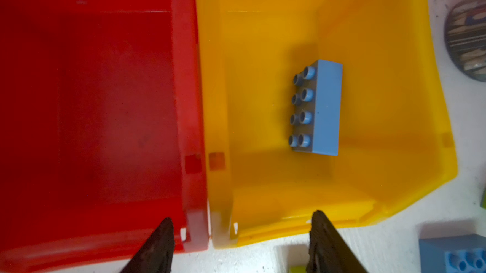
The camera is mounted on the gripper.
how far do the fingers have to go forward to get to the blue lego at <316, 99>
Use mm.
About 66mm.
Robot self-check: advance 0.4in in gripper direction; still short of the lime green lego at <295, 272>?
Yes.
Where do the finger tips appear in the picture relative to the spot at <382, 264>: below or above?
Above.
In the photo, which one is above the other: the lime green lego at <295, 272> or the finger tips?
The finger tips.
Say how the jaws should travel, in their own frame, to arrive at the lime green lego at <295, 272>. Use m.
0.056m right / 0.077m down / 0.021m forward.
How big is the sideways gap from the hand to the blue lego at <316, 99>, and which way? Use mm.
67mm right.
